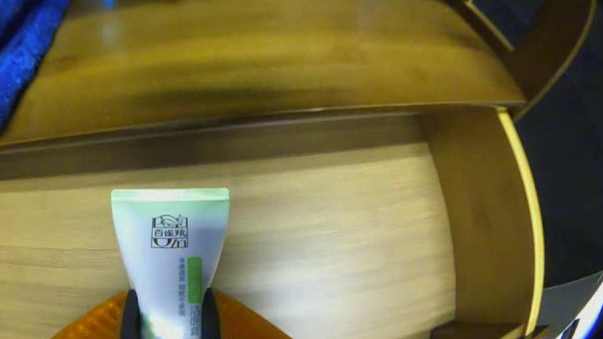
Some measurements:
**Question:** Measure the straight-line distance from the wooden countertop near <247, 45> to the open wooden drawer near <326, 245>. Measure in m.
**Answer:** About 0.173 m.

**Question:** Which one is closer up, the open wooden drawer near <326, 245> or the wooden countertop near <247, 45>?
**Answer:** The wooden countertop.

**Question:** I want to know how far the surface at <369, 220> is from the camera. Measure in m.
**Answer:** About 0.264 m.

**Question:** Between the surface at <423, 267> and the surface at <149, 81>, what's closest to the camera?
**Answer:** The surface at <149, 81>.

